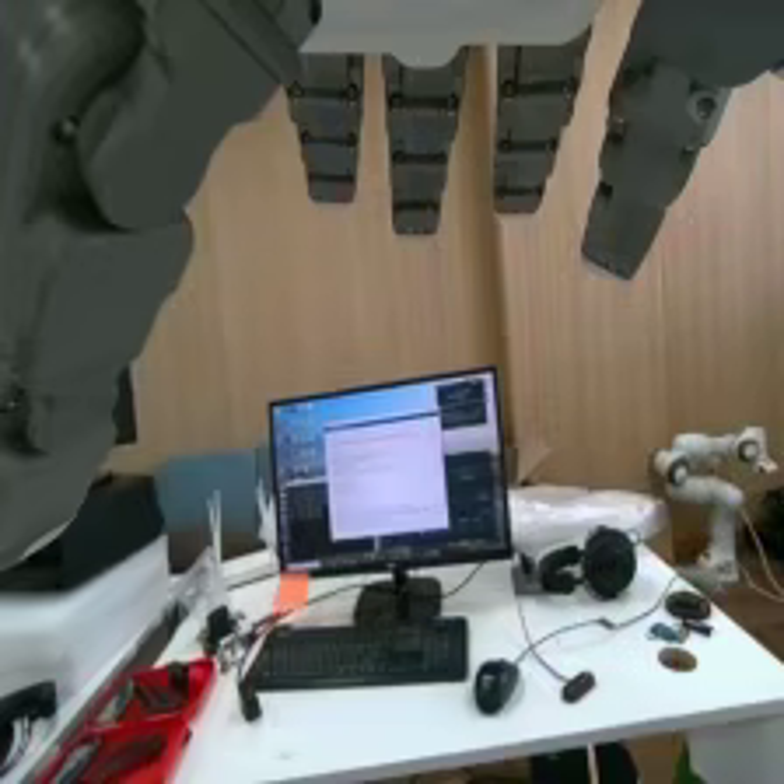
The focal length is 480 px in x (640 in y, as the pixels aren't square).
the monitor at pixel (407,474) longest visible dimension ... 52.9 centimeters.
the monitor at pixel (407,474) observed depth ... 108.1 centimeters.
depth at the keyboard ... 90.9 centimeters.
